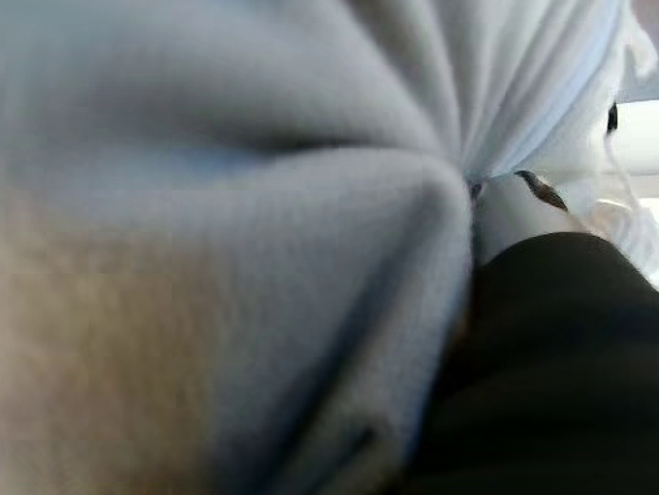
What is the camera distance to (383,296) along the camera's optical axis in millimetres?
61

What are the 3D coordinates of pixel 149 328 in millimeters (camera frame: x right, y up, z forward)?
(-23, -11, 52)

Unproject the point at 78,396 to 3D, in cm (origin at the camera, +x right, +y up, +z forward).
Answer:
(-3.2, -1.9, 5.1)

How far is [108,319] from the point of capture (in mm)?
51

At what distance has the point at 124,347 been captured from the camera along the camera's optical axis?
0.052m

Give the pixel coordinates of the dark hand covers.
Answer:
[560,370]

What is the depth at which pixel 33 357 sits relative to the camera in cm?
5.0

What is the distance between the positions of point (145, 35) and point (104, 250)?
0.027 metres

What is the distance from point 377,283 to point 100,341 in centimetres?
3.8

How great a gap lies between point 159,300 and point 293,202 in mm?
22

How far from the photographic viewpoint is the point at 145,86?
5.1 cm

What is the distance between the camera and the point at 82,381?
0.051m

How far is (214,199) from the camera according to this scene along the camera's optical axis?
54 mm

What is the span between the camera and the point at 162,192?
2.05 inches
